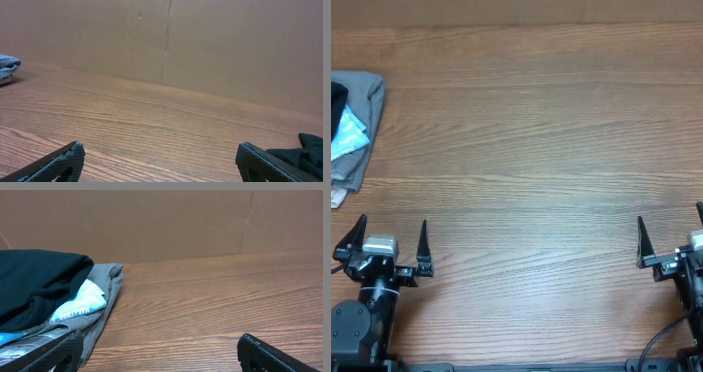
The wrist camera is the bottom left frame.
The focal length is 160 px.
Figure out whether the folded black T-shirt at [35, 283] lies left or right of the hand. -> Left
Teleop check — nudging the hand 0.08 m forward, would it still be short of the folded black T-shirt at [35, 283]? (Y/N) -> Y
